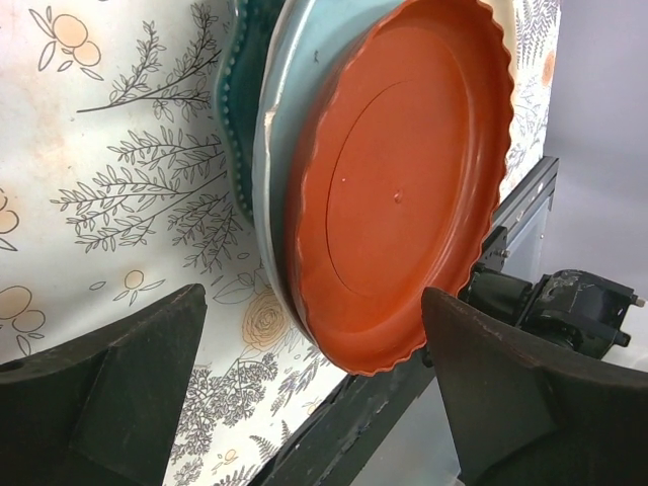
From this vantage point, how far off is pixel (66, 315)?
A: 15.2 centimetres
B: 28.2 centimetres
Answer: A: 15.2 centimetres
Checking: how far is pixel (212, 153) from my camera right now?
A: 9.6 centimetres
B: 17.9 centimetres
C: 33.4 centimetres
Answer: B: 17.9 centimetres
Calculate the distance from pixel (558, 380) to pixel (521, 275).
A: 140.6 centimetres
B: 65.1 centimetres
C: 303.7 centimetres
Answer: B: 65.1 centimetres
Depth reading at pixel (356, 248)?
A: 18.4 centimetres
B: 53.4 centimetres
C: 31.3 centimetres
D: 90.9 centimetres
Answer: A: 18.4 centimetres
